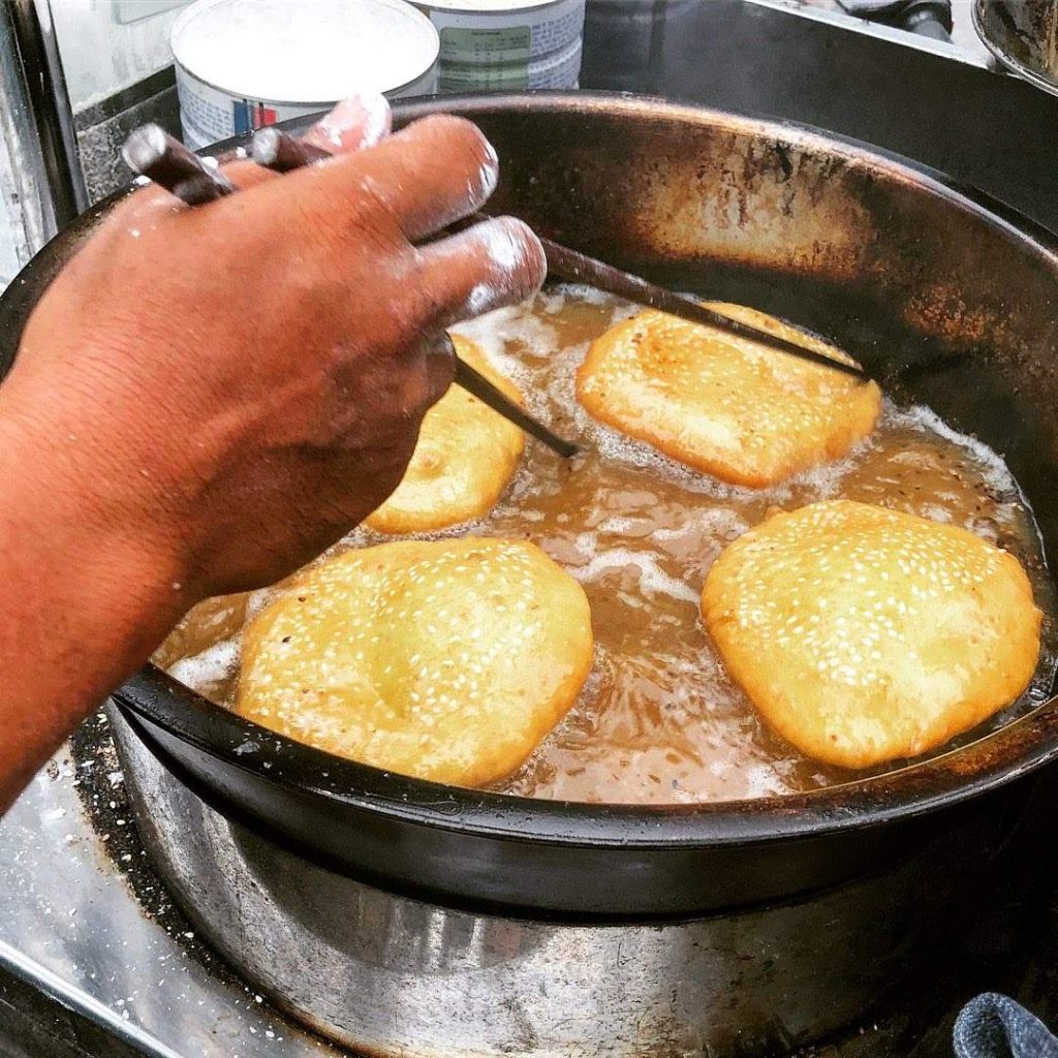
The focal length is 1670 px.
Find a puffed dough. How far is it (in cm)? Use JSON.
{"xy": [422, 655], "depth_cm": 56.9}
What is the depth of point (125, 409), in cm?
40.2
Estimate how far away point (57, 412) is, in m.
0.40
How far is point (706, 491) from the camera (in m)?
0.68
